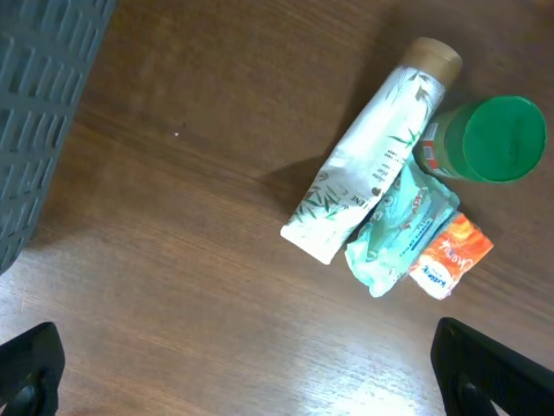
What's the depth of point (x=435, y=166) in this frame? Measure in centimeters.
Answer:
34.2
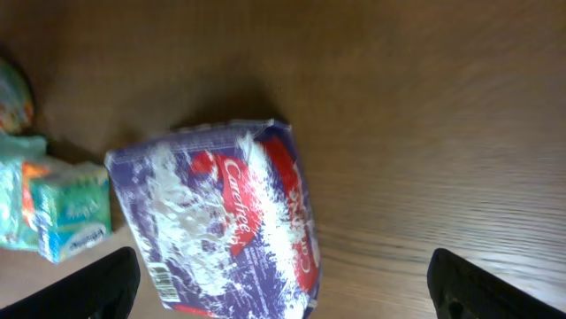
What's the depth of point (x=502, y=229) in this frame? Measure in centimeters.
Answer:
17.4
